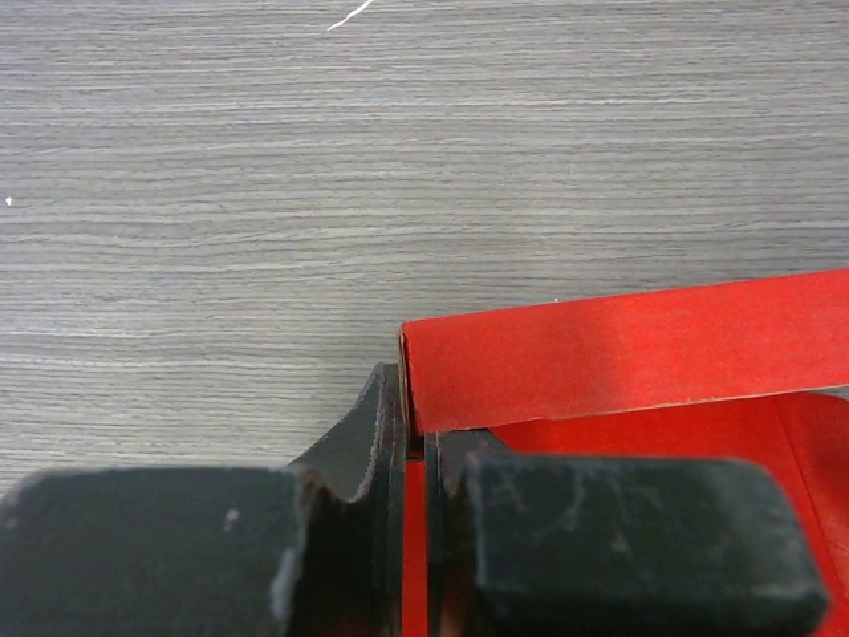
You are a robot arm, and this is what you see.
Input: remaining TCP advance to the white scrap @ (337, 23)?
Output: Projected onto the approach axis, the distance from the fingertips to the white scrap @ (337, 23) comes to 15.1 cm.
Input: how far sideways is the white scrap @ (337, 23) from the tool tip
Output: Measured left/right from the fingertips, the white scrap @ (337, 23) sits 3.2 cm to the left.
